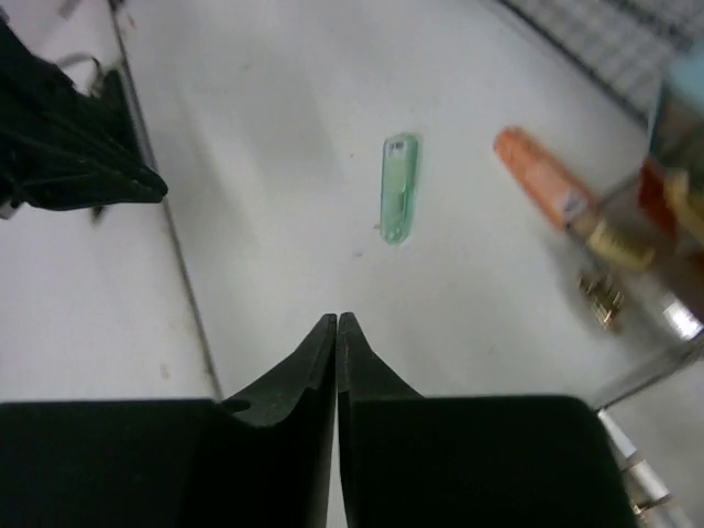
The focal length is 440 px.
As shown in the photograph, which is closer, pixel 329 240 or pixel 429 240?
pixel 429 240

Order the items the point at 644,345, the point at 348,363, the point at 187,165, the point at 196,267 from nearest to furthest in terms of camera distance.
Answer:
the point at 348,363
the point at 644,345
the point at 196,267
the point at 187,165

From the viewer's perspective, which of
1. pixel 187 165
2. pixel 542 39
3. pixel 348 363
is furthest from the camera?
pixel 187 165

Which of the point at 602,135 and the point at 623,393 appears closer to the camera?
the point at 623,393

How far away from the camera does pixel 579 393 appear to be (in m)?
0.264

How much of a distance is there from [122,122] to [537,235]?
0.503 meters

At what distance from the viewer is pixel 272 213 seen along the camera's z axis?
0.405m

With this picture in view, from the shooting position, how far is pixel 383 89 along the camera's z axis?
0.369 meters

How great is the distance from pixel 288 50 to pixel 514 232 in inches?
11.50

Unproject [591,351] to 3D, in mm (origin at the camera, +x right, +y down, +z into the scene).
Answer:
(145, 52, 265)

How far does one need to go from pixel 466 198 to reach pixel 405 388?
256mm

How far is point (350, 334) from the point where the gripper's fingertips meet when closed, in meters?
0.030

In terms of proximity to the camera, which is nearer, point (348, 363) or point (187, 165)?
point (348, 363)

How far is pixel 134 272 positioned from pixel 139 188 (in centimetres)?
25.7

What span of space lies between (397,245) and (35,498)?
315 mm

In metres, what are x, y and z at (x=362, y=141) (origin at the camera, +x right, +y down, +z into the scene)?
(0.007, -0.107, 0.370)

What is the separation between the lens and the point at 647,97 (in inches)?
10.63

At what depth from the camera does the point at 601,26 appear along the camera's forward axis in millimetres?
291

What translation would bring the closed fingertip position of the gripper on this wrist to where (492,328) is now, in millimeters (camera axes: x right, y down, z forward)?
(99, 22, 146)

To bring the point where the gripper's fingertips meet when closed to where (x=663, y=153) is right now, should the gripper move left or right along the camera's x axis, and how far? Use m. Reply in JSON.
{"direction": "right", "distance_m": 0.129}

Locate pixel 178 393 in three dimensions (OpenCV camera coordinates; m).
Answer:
(-0.171, 0.123, 0.422)

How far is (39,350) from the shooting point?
1.823 feet

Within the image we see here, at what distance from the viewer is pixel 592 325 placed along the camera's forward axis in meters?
0.267

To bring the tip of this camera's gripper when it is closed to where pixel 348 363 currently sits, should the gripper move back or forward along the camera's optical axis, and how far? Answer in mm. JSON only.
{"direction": "back", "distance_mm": 52}

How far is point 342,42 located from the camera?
0.399 metres

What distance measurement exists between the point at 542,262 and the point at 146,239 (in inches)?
16.20

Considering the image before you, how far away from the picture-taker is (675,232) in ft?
0.797
